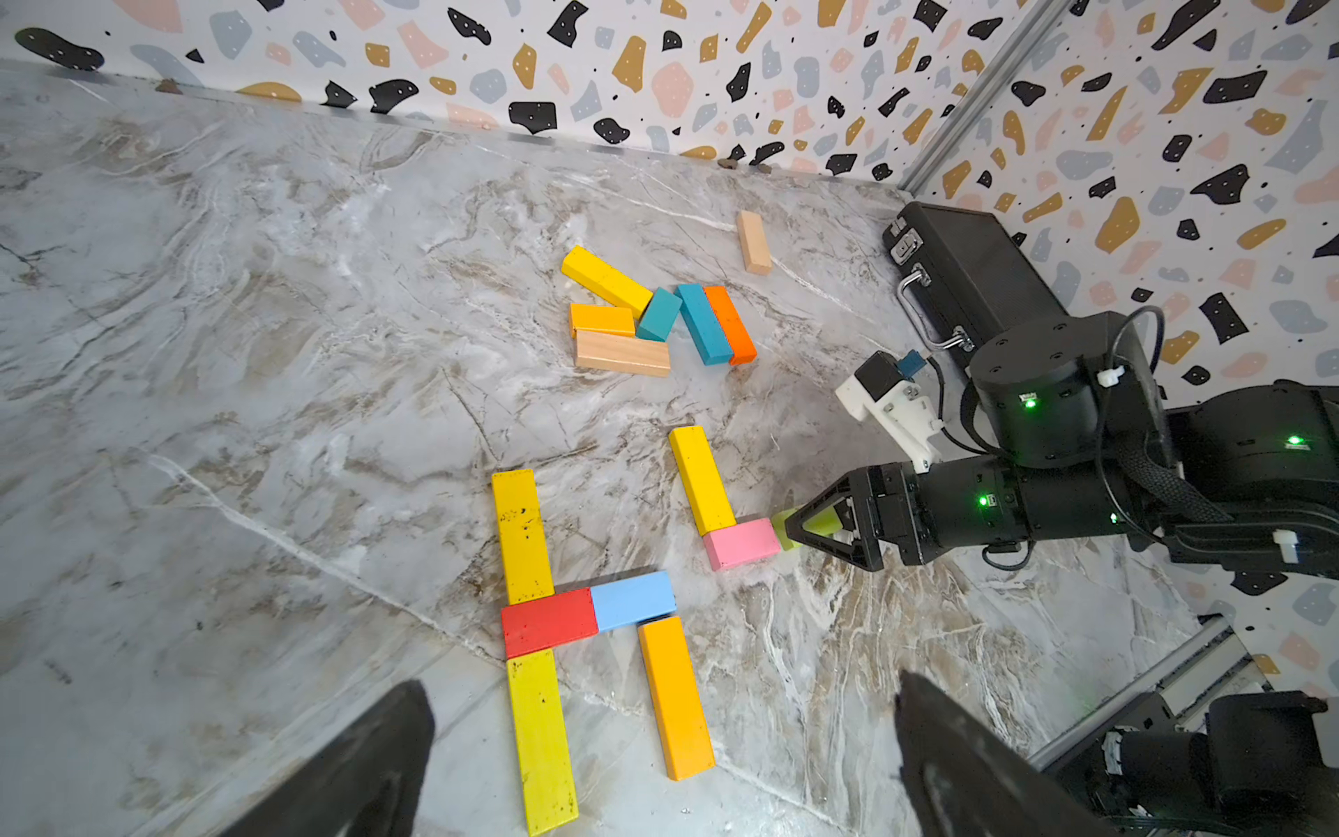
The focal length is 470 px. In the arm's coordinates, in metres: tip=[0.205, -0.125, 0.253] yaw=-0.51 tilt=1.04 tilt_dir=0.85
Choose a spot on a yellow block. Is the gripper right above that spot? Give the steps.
Yellow block: pixel (685, 736)
Going straight down, the gripper lands at: (532, 723)
Error right in the image ~ 0.099 m
Error up in the image ~ -0.007 m
Image right, in the arm's axes = (cos(yaw), sin(yaw)) = (cos(-0.51), sin(-0.51)) = (0.873, -0.488)
Image up, in the arm's axes = (-sin(yaw), cos(yaw)) = (0.488, 0.873)
Move = error right * image right + error up * image up = 0.099 * (0.873, -0.488) + (-0.007) * (0.488, 0.873) = (0.083, -0.054) m
Goal = tip + move = (0.205, -0.125) + (0.083, -0.054) = (0.288, -0.179) m
Length of the move = sqrt(0.083**2 + (-0.054)**2) = 0.099 m
Lined up (within 0.02 m)? 0.099 >= 0.02, so no
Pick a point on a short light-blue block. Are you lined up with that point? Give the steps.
Short light-blue block: pixel (634, 600)
Going straight down, the gripper lands at: (532, 723)
Error right in the image ~ 0.061 m
Error up in the image ~ 0.071 m
Image right, in the arm's axes = (cos(yaw), sin(yaw)) = (cos(-0.51), sin(-0.51)) = (0.873, -0.488)
Image up, in the arm's axes = (-sin(yaw), cos(yaw)) = (0.488, 0.873)
Move = error right * image right + error up * image up = 0.061 * (0.873, -0.488) + 0.071 * (0.488, 0.873) = (0.088, 0.032) m
Goal = tip + move = (0.205, -0.125) + (0.088, 0.032) = (0.293, -0.093) m
Length of the move = sqrt(0.088**2 + 0.032**2) = 0.094 m
Lined up (within 0.02 m)? 0.094 >= 0.02, so no
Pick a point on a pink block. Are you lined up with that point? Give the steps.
Pink block: pixel (736, 545)
Going straight down, the gripper lands at: (532, 723)
Error right in the image ~ 0.145 m
Error up in the image ~ 0.118 m
Image right, in the arm's axes = (cos(yaw), sin(yaw)) = (cos(-0.51), sin(-0.51)) = (0.873, -0.488)
Image up, in the arm's axes = (-sin(yaw), cos(yaw)) = (0.488, 0.873)
Move = error right * image right + error up * image up = 0.145 * (0.873, -0.488) + 0.118 * (0.488, 0.873) = (0.184, 0.032) m
Goal = tip + move = (0.205, -0.125) + (0.184, 0.032) = (0.389, -0.093) m
Length of the move = sqrt(0.184**2 + 0.032**2) = 0.187 m
Lined up (within 0.02 m)? 0.187 >= 0.02, so no
